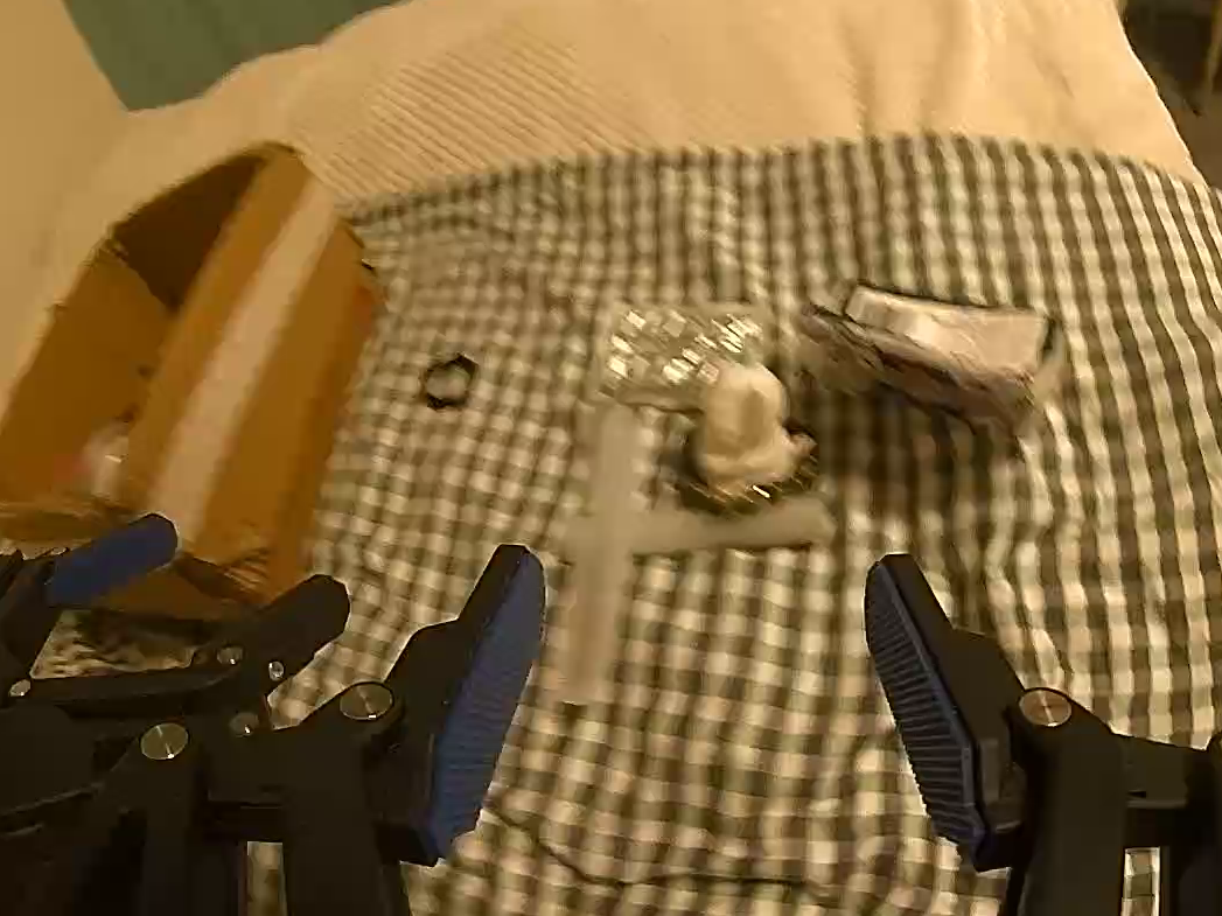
<question>will need to grip the toy @ x=742, y=419, how wide is it</question>
<answer>48 mm</answer>
<question>Which is the far one, the crossed tubes @ x=607, y=539 or the cream blanket @ x=765, y=40?</question>
<answer>the cream blanket</answer>
